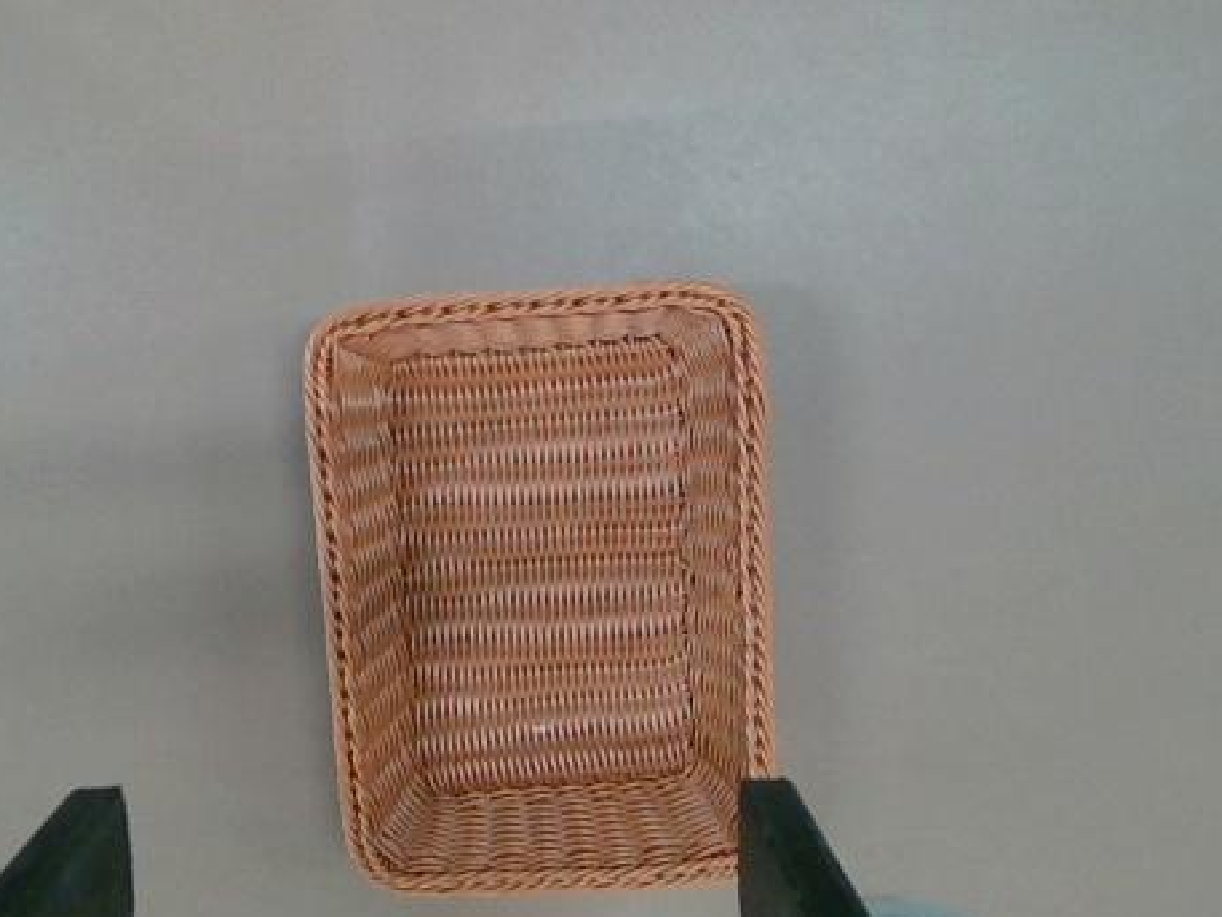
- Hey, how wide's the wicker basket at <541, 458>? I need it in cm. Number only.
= 24.0
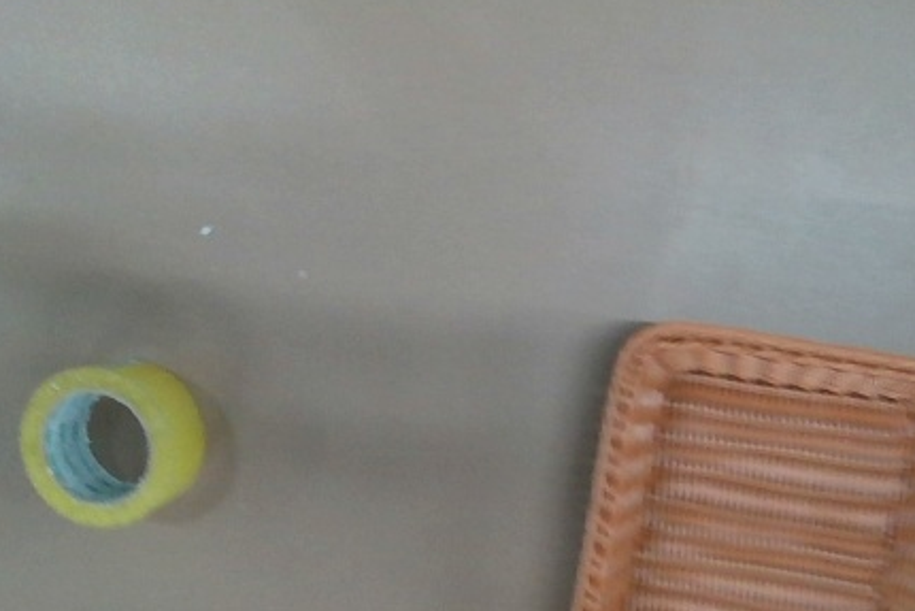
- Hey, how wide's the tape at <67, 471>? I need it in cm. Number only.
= 11.7
